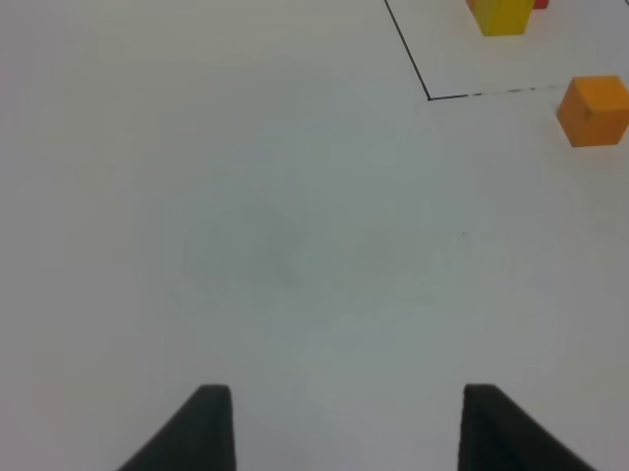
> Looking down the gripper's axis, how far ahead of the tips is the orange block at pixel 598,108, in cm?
Approximately 39.6 centimetres
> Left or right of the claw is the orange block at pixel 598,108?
Right
